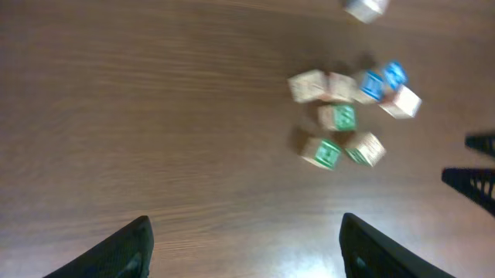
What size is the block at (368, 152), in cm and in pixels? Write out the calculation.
Actual size: about 4.3 cm
Endpoints: (353, 137), (377, 161)
Apparent size = sqrt((377 - 353)^2 + (161 - 137)^2) = 34 px
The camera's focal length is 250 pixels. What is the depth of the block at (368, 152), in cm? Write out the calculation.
Distance from the camera = focal length * actual size / apparent size = 250 * 4.3 / 34 = 31.6 cm
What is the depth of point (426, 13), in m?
0.389
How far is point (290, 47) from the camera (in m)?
0.328
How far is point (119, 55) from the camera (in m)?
0.274
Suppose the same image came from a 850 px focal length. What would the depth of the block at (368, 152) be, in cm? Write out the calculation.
Distance from the camera = focal length * actual size / apparent size = 850 * 4.3 / 34 = 107.5 cm
